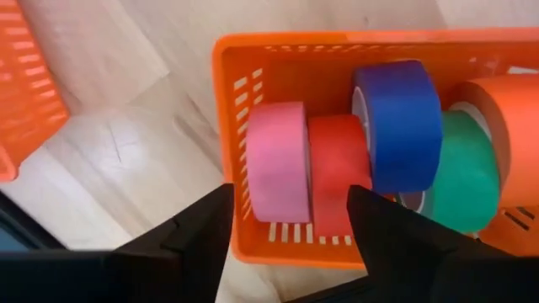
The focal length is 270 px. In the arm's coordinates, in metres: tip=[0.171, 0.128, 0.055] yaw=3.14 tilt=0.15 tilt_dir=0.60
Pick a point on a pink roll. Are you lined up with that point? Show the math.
Pink roll: pixel (275, 160)
Spot straight below the gripper: (295, 198)
Offset right in the picture ≈ -0.008 m
Offset up in the picture ≈ 0.015 m
Picture right, in the arm's axes = (cos(yaw), sin(yaw)) = (cos(3.14), sin(3.14)) = (-1.000, 0.002)
Picture up, in the arm's axes = (-sin(yaw), cos(yaw)) = (-0.002, -1.000)
Move = offset right · picture right + offset up · picture up = -0.008 · (-1.000, 0.002) + 0.015 · (-0.002, -1.000) = (0.008, -0.015) m
Goal = tip + move = (0.171, 0.128) + (0.008, -0.015) = (0.179, 0.113) m
Length of the move = √(0.008² + (-0.015)²) = 0.017 m
Lined up (within 0.02 m)? 0.017 < 0.02, so yes
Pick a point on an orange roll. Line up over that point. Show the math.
Orange roll: pixel (501, 100)
Spot straight below the gripper: (295, 198)
Offset right in the picture ≈ 0.074 m
Offset up in the picture ≈ 0.038 m
Picture right, in the arm's axes = (cos(yaw), sin(yaw)) = (cos(3.14), sin(3.14)) = (-1.000, 0.002)
Picture up, in the arm's axes = (-sin(yaw), cos(yaw)) = (-0.002, -1.000)
Move = offset right · picture right + offset up · picture up = 0.074 · (-1.000, 0.002) + 0.038 · (-0.002, -1.000) = (-0.074, -0.038) m
Goal = tip + move = (0.171, 0.128) + (-0.074, -0.038) = (0.097, 0.090) m
Length of the move = √((-0.074)² + (-0.038)²) = 0.083 m
Lined up before the move (within 0.02 m)? 0.083 ≥ 0.02, so no
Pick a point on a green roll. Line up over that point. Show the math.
Green roll: pixel (467, 172)
Spot straight below the gripper: (295, 198)
Offset right in the picture ≈ 0.065 m
Offset up in the picture ≈ 0.012 m
Picture right, in the arm's axes = (cos(yaw), sin(yaw)) = (cos(3.14), sin(3.14)) = (-1.000, 0.002)
Picture up, in the arm's axes = (-sin(yaw), cos(yaw)) = (-0.002, -1.000)
Move = offset right · picture right + offset up · picture up = 0.065 · (-1.000, 0.002) + 0.012 · (-0.002, -1.000) = (-0.065, -0.012) m
Goal = tip + move = (0.171, 0.128) + (-0.065, -0.012) = (0.106, 0.116) m
Length of the move = √((-0.065)² + (-0.012)²) = 0.066 m
Lined up before the move (within 0.02 m)? 0.066 ≥ 0.02, so no
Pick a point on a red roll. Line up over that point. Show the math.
Red roll: pixel (336, 172)
Spot straight below the gripper: (295, 198)
Offset right in the picture ≈ 0.016 m
Offset up in the picture ≈ 0.009 m
Picture right, in the arm's axes = (cos(yaw), sin(yaw)) = (cos(3.14), sin(3.14)) = (-1.000, 0.002)
Picture up, in the arm's axes = (-sin(yaw), cos(yaw)) = (-0.002, -1.000)
Move = offset right · picture right + offset up · picture up = 0.016 · (-1.000, 0.002) + 0.009 · (-0.002, -1.000) = (-0.016, -0.009) m
Goal = tip + move = (0.171, 0.128) + (-0.016, -0.009) = (0.155, 0.119) m
Length of the move = √((-0.016)² + (-0.009)²) = 0.018 m
Lined up before the move (within 0.02 m)? 0.018 < 0.02, so yes
